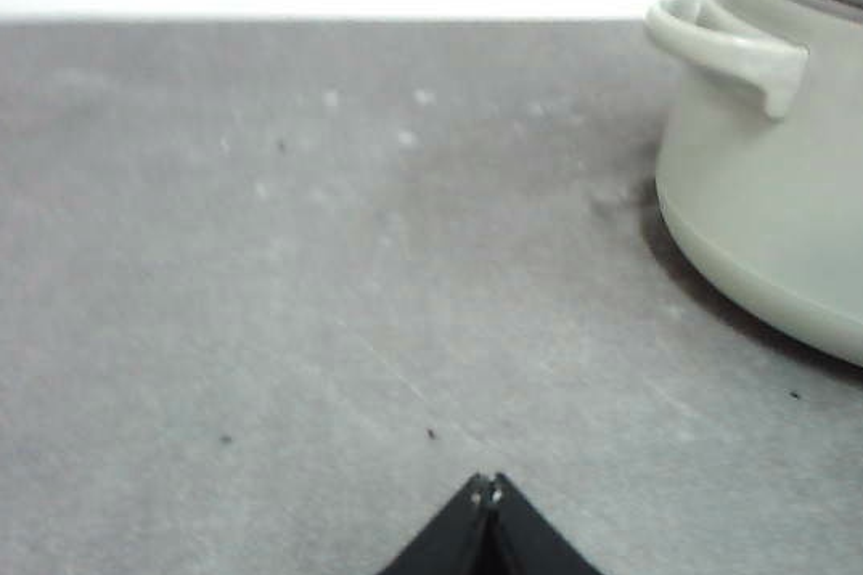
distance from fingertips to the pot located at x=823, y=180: 200 mm
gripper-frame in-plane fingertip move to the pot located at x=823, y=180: right: 117 mm, up: 37 mm
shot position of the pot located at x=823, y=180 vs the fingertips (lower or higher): higher
